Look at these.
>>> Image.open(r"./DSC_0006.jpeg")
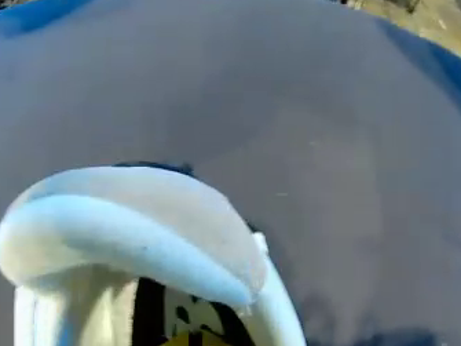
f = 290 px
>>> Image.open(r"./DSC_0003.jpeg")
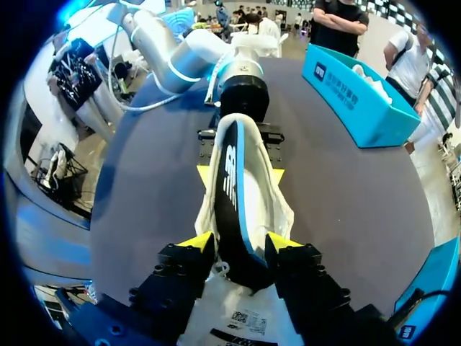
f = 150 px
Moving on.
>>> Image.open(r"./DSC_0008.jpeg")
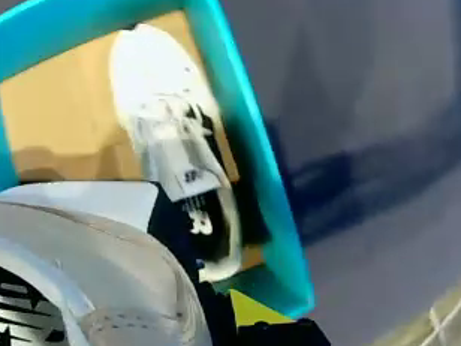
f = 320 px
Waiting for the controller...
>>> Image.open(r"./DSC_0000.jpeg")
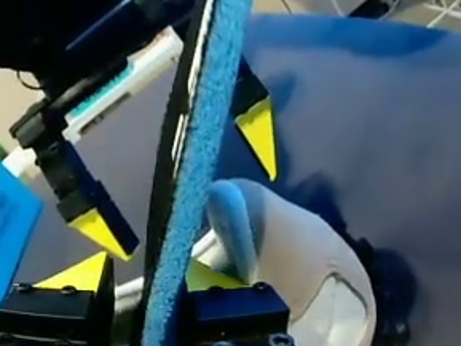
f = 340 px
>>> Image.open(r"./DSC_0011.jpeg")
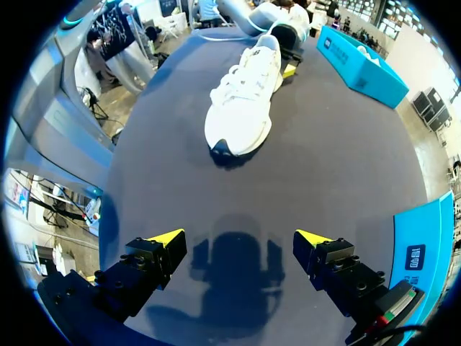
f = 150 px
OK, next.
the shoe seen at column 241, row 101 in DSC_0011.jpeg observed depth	208 mm
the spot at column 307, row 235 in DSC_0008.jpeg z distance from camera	426 mm
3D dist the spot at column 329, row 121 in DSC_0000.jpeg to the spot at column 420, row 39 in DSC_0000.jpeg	139 mm
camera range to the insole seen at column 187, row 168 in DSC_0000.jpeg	66 mm
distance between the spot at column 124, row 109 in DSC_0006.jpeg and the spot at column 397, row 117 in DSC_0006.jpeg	194 mm
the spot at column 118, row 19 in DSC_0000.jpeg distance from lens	143 mm
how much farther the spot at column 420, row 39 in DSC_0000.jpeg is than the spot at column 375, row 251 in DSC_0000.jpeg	104 mm
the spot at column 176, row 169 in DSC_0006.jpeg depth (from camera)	169 mm
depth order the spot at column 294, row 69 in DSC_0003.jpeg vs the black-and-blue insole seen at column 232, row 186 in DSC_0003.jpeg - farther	the spot at column 294, row 69 in DSC_0003.jpeg
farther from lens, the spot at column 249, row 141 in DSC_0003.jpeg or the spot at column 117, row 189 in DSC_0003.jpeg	the spot at column 117, row 189 in DSC_0003.jpeg
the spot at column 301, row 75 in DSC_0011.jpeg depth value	341 mm
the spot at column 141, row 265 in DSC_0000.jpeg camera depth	305 mm
